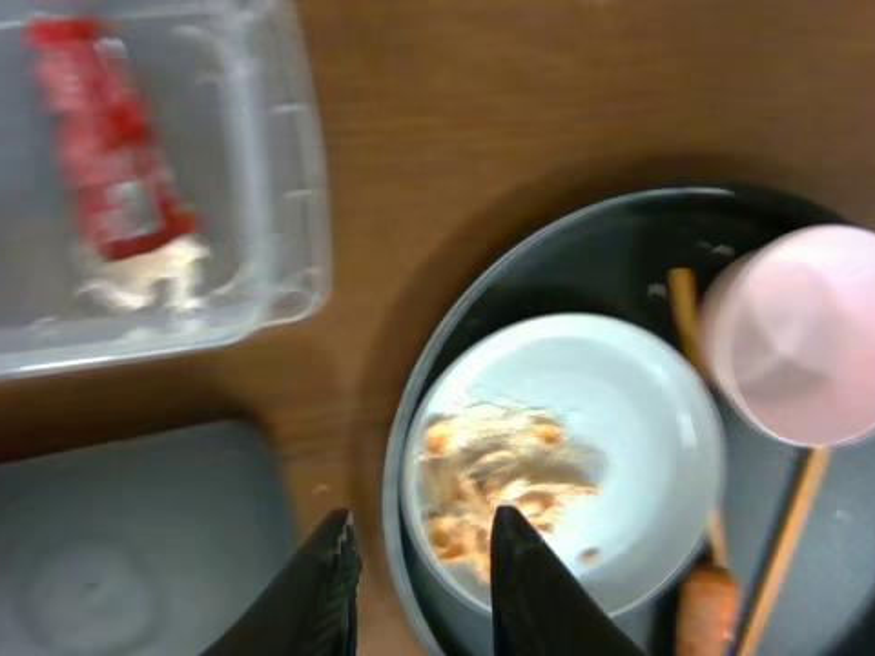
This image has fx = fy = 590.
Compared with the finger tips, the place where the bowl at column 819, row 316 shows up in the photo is higher.
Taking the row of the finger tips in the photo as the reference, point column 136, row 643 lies below it.
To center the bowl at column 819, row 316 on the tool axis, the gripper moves 24 cm to the right and 8 cm down.
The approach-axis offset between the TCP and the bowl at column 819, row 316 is 26 cm.
